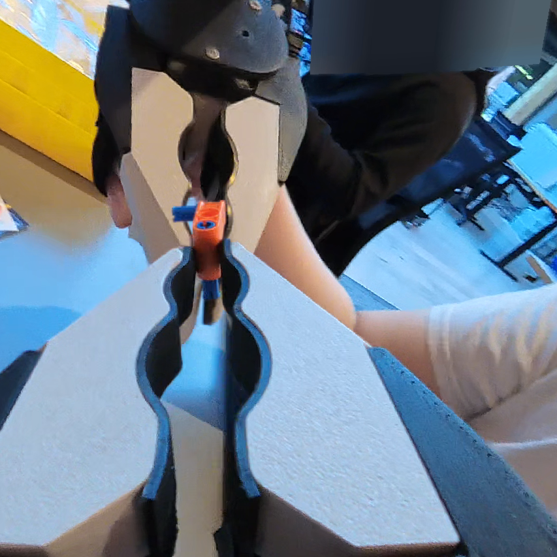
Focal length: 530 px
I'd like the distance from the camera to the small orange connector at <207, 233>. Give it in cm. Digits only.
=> 14.0
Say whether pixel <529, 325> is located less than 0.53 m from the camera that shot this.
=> yep
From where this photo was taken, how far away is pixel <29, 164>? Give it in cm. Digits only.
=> 49.4
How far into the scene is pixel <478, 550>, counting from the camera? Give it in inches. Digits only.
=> 2.6
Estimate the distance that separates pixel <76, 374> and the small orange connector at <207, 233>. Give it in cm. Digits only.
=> 6.3
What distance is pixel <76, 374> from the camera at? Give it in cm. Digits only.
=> 8.6
